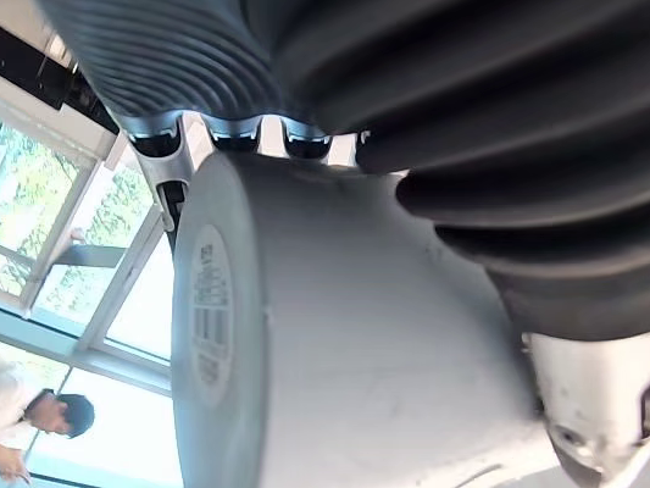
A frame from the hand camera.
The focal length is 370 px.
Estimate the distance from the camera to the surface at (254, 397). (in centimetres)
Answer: 6.5cm
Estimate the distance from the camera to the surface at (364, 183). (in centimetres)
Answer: 8.9cm
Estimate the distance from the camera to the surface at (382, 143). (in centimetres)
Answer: 6.1cm
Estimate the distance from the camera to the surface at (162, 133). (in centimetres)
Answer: 11.0cm
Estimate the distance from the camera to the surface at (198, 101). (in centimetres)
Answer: 8.9cm
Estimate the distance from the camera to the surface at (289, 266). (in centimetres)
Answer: 7.0cm
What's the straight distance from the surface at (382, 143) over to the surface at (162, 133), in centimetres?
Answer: 7.6cm
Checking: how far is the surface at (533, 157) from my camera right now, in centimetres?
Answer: 5.2cm
